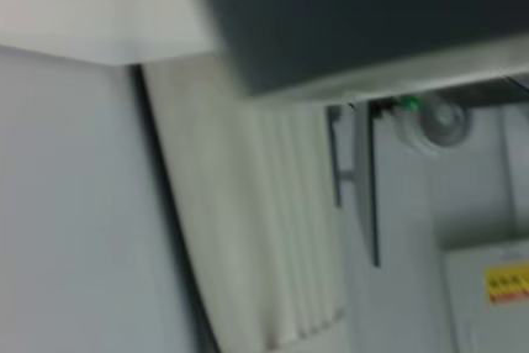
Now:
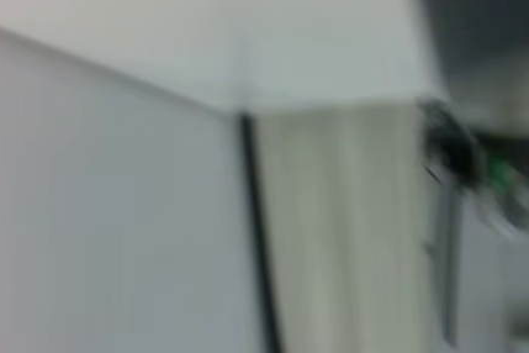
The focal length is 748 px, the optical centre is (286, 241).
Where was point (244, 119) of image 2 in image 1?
[137, 68]
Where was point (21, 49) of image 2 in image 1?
out of view
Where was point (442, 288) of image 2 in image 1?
[366, 212]
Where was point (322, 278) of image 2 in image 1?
[233, 222]
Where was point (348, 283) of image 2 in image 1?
[259, 224]
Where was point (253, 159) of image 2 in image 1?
[150, 109]
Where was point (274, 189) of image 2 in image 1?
[175, 137]
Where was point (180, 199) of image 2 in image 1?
[72, 160]
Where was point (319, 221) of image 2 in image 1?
[224, 166]
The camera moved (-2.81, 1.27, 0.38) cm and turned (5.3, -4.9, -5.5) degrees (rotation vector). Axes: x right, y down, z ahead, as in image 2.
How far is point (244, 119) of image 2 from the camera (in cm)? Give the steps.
Match in image 1: (137, 68)
Lens distortion: small
Without the rotation = (137, 68) rotated by (-5.3, 4.9, 5.5) degrees = (218, 131)
Shift in x = 218 - 244 = -26 px
Pixels from centre = 218 - 286 = -68 px
Depth = (focal length * move right - pixels from centre * move ahead) / shift = (748 * (-2.81) - (-68) * 0.38) / (-26) = (-2101.88 - (-25.84)) / (-26) = -2076.04 / (-26) = 79.8 cm
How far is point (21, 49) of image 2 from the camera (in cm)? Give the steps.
Match in image 1: out of view, so can't triangulate
Estimated depth ~ 41.4 cm
